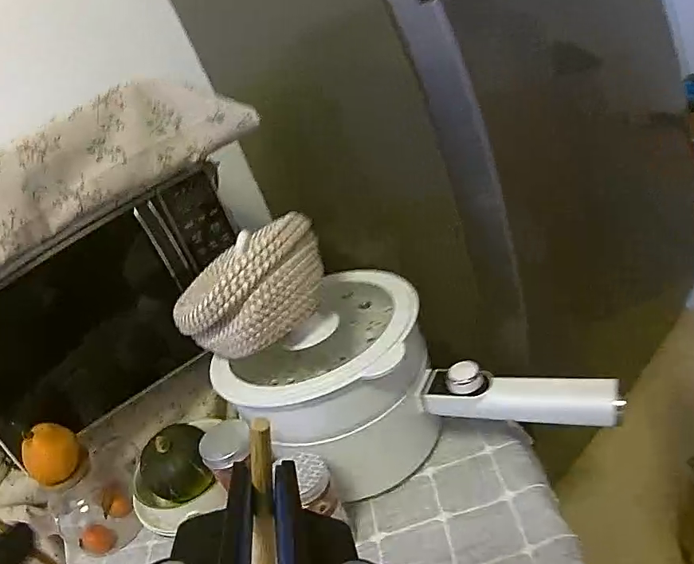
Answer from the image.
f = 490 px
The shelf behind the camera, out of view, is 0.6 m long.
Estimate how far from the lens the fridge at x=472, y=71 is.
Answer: roughly 18.4 inches
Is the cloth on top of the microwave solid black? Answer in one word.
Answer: No
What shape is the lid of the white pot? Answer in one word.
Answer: Round
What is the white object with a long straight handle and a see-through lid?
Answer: It is a cooking pot.
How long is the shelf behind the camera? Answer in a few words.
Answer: 0.6 m
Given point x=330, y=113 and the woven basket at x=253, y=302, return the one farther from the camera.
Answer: point x=330, y=113
